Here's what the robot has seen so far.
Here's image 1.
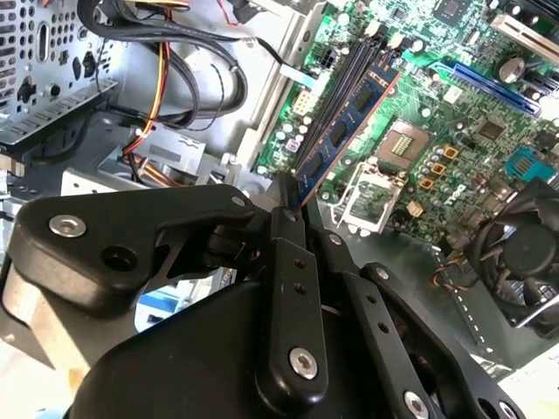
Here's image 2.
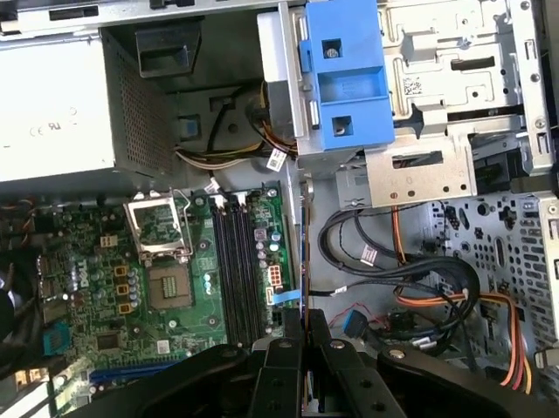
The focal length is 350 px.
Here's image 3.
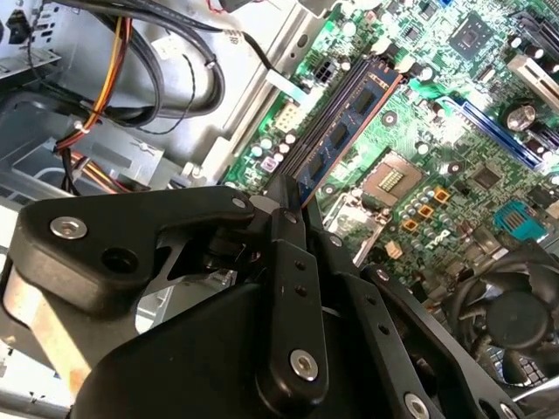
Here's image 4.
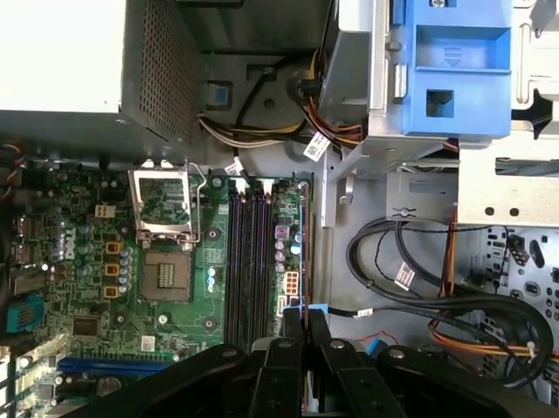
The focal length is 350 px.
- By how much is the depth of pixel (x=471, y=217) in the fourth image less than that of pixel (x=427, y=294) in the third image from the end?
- 20.3 centimeters
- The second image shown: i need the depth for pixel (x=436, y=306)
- 34.1 centimeters
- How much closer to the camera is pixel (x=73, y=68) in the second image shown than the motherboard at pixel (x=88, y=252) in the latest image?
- 8.8 centimeters
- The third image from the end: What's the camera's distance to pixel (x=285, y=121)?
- 27.6 centimeters
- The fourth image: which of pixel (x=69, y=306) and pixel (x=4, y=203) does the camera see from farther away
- pixel (x=69, y=306)
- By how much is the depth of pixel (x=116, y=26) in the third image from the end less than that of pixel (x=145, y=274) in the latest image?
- 8.1 centimeters
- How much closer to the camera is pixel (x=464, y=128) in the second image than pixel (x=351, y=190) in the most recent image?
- 8.5 centimeters
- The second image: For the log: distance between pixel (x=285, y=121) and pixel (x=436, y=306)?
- 23.4 centimeters
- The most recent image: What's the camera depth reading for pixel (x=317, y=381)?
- 11.3 centimeters
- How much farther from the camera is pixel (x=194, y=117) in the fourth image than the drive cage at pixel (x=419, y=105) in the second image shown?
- 6.9 centimeters
